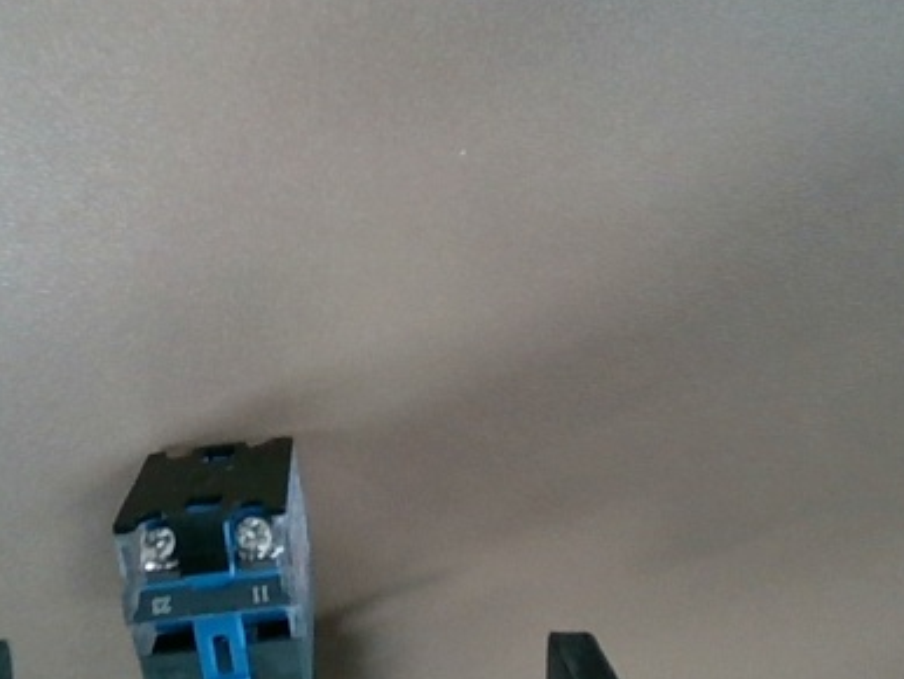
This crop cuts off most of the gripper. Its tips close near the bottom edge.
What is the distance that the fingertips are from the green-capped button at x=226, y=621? About 2.4 cm.
